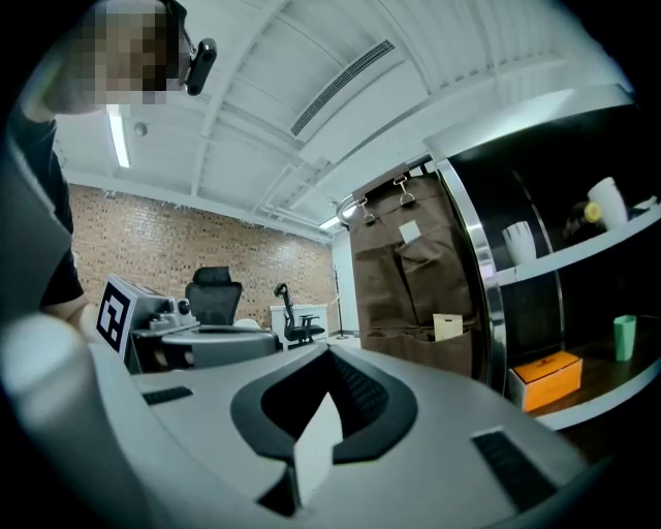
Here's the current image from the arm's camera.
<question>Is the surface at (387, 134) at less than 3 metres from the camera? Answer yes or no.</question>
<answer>Yes.</answer>
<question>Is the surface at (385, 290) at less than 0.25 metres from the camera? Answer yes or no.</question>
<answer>No.</answer>
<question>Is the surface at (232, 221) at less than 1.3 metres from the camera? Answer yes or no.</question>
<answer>No.</answer>
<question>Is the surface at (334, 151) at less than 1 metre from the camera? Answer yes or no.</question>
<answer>No.</answer>
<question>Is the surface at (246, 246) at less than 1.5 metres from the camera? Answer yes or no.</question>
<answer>No.</answer>
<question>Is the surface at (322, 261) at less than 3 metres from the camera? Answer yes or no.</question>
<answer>No.</answer>
